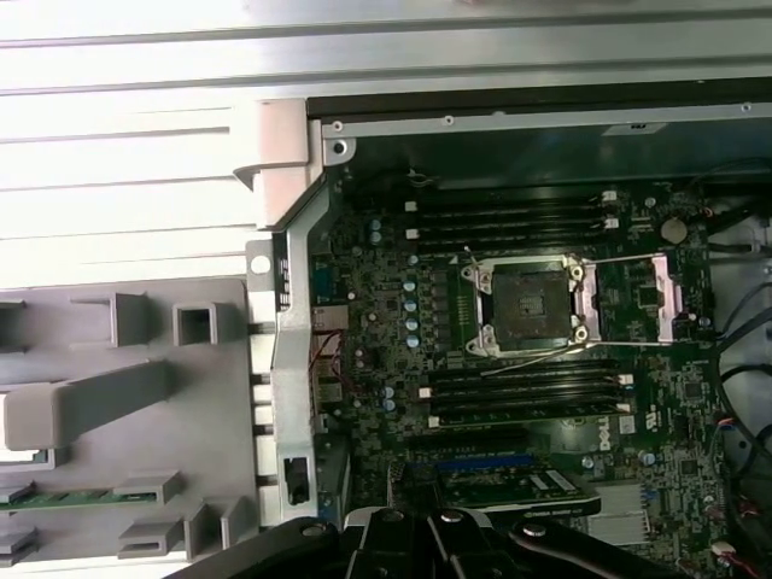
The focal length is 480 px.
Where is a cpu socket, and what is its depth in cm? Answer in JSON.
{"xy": [534, 300], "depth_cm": 35.9}
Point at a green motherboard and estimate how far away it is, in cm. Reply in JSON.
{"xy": [612, 415], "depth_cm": 34.2}
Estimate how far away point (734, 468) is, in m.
0.37
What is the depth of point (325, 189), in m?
0.23
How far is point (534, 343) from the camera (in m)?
0.36
